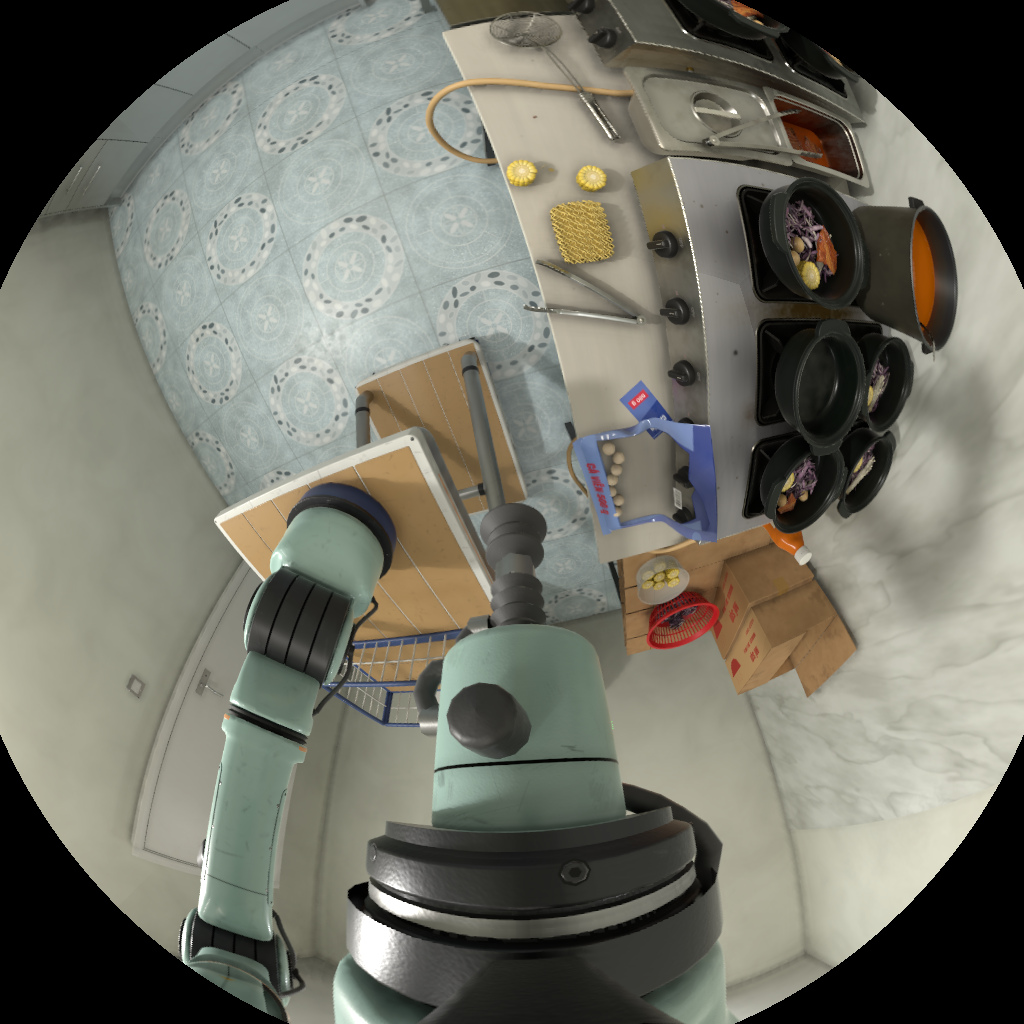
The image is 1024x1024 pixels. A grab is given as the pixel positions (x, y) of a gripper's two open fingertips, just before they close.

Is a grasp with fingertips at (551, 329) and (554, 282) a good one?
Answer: No

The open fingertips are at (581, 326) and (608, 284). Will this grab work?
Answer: Yes

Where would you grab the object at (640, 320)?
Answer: [[588, 323], [602, 284]]

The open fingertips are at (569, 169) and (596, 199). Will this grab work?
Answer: Yes

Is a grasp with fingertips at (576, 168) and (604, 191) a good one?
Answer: Yes

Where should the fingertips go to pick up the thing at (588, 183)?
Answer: [[573, 170], [605, 191]]

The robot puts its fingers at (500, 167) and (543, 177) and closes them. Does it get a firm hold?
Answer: Yes

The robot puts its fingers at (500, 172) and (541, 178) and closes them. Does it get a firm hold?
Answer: Yes

